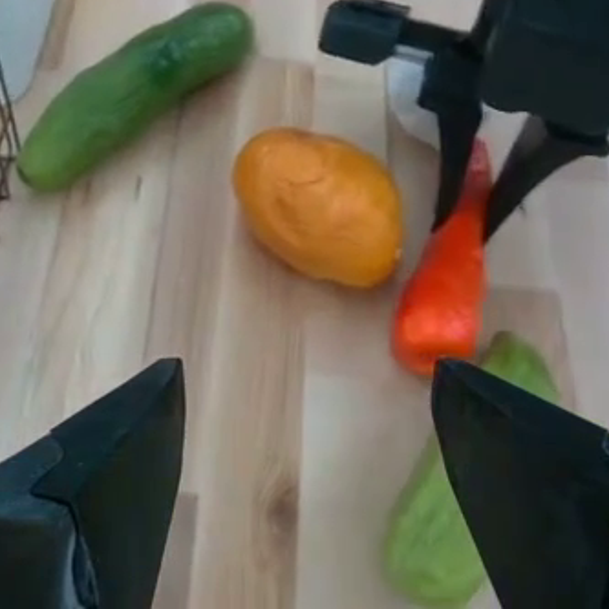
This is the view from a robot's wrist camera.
Question: I want to add a text label beside the green cucumber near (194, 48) on its side away from the gripper. Should it go to the right or left of the green cucumber? Format: JSON
Answer: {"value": "left"}

Question: Suppose the arm on whichever side of the frame is closer handles the carrot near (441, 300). Is that the left-side arm? Format: JSON
Answer: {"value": "no"}

Question: With the picture turned half a revolution, where would the carrot lie relative to the gripper, left or right? Format: JSON
Answer: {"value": "left"}

